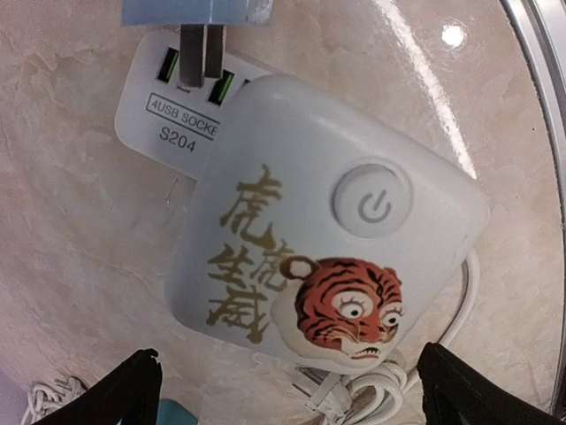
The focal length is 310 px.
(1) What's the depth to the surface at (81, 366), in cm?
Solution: roughly 24.7cm
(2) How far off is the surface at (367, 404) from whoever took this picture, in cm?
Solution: roughly 19.9cm
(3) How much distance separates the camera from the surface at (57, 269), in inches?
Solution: roughly 7.4in
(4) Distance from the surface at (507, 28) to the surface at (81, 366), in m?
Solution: roughly 0.423m
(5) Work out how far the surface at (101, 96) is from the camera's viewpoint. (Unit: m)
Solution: roughly 0.133m
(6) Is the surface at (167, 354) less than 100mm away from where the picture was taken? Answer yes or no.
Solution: no
